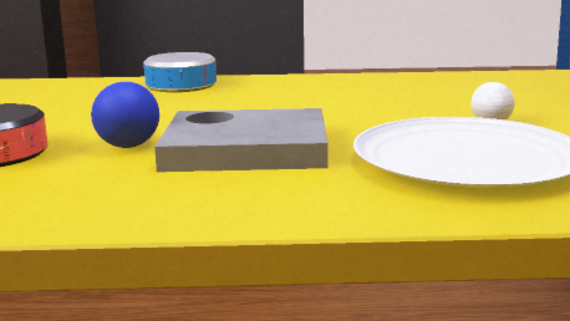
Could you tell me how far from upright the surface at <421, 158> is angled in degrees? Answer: 90°
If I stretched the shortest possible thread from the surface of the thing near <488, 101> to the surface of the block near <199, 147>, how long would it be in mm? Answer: 142 mm
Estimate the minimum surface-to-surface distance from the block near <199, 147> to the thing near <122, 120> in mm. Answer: 10 mm
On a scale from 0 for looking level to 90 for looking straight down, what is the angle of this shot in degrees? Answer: 18°
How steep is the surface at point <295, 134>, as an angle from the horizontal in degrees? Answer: 0°
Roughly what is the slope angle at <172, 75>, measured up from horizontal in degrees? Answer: 90°
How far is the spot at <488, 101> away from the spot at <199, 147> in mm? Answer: 271 mm
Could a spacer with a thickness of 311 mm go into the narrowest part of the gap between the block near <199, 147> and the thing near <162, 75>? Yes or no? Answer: no
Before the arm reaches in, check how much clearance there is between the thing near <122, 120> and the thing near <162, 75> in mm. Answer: 183 mm
